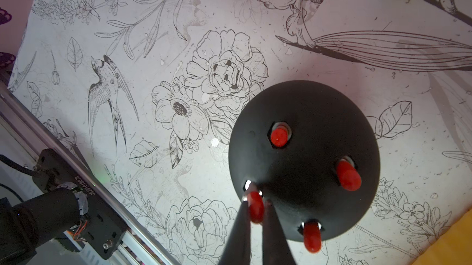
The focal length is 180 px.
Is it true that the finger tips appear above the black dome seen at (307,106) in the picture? no
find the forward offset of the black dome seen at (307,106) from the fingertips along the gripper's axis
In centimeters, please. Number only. 4.2
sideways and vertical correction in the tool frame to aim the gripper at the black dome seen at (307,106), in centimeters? right by 3.2; up by 3.7
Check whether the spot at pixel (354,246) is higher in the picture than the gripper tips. no
